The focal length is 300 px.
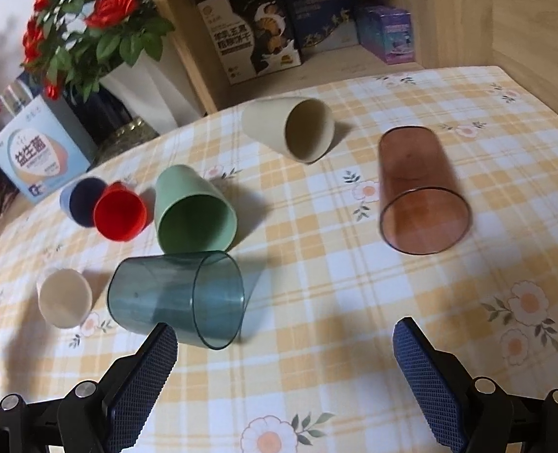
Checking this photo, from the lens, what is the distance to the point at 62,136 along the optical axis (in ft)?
1.799

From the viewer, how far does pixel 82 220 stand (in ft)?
1.159

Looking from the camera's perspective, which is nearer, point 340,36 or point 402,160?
point 402,160

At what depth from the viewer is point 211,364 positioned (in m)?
0.207

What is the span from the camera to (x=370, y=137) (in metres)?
0.336

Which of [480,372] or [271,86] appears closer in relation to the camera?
[480,372]

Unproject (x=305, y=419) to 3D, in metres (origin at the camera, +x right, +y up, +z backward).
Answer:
(0.017, -0.123, -0.164)

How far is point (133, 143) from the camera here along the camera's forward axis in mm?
618

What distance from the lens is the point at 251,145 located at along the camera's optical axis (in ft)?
1.283

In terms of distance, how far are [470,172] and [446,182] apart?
12.2 centimetres

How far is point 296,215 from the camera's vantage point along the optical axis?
283mm

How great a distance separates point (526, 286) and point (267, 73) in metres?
0.649

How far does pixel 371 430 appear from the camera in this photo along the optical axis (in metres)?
0.148

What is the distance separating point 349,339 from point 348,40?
2.362 feet

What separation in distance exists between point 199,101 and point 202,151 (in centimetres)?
16.9

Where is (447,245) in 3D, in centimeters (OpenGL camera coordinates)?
(13.0, -1.3, -20.7)

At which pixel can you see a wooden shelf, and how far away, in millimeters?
[288,36], 575 millimeters
